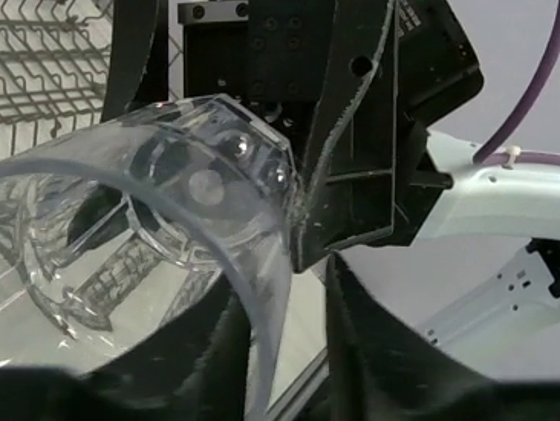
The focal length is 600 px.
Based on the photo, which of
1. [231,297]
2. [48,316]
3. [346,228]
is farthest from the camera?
[346,228]

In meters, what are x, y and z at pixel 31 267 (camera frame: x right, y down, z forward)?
(-0.063, 0.014, 0.152)

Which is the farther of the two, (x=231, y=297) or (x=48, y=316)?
(x=48, y=316)

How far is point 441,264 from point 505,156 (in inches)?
20.01

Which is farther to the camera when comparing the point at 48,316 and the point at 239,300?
the point at 48,316

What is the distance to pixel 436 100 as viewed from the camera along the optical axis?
31.9cm

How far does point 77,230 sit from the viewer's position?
6.50 inches

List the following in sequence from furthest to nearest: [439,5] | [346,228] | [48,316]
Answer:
[439,5]
[346,228]
[48,316]

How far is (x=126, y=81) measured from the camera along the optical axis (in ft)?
0.742

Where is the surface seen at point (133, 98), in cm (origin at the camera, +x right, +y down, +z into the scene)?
(-5.4, -4.2, 22.2)

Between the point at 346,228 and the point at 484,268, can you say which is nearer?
the point at 346,228

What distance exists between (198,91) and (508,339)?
0.402m

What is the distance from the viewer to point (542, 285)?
0.503 meters

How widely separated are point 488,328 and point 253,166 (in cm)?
45.0

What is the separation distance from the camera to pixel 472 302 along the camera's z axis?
0.551 meters

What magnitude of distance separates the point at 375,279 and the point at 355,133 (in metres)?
0.759

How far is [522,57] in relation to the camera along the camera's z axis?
2.537 ft

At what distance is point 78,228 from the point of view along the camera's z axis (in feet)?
0.543

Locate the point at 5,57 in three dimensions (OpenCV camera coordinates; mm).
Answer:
(-344, -192, 746)

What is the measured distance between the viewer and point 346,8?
214 millimetres

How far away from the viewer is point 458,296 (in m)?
0.898

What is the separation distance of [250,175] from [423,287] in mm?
820

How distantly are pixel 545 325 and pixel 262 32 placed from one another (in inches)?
15.89
